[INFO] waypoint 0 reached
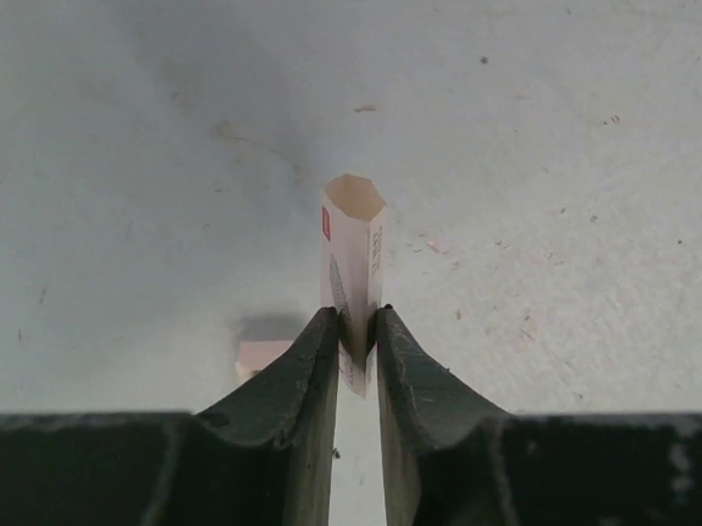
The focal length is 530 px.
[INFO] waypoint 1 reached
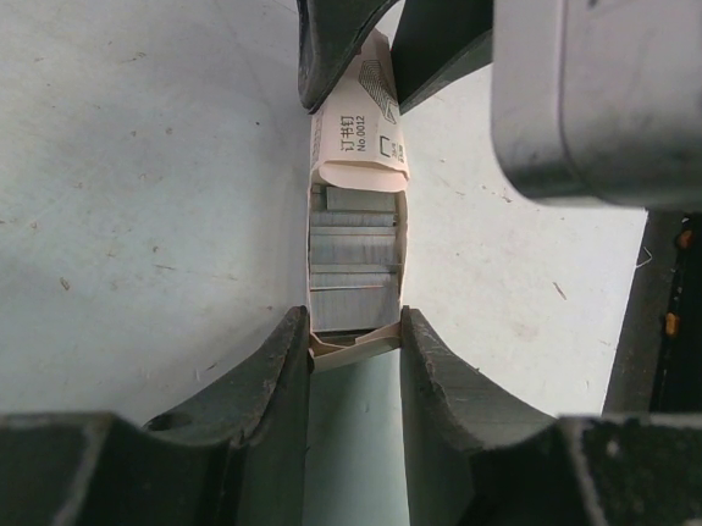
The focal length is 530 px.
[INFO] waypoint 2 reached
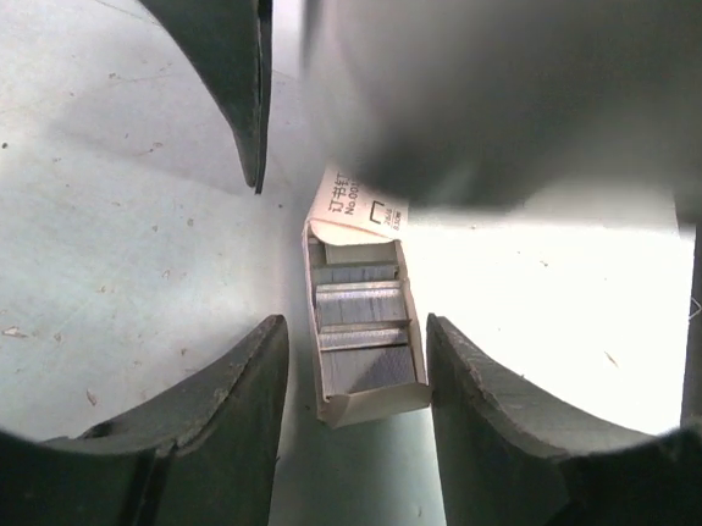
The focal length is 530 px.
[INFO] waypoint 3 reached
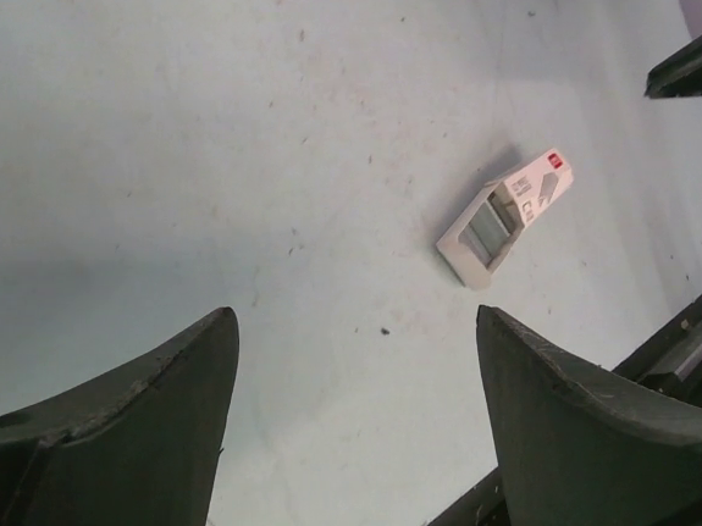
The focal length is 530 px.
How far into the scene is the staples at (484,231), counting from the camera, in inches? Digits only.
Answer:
10.7
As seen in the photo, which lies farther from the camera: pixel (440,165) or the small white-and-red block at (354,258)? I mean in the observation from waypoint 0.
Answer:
pixel (440,165)
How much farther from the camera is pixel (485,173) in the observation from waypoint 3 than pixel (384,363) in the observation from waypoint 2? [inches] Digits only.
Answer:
6.0
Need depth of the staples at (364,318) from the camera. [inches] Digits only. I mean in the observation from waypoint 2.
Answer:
5.9
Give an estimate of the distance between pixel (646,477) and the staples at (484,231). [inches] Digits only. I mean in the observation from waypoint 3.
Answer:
8.6
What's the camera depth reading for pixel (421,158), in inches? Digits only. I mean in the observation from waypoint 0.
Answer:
7.4
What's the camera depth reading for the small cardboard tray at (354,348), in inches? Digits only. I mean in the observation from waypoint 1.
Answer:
5.7
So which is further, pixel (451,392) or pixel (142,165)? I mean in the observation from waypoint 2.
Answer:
pixel (142,165)
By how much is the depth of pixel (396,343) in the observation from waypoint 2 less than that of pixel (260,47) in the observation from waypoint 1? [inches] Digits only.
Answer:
2.0
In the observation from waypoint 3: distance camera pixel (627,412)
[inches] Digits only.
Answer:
2.9
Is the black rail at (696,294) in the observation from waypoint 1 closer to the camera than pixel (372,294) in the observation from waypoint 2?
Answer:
no
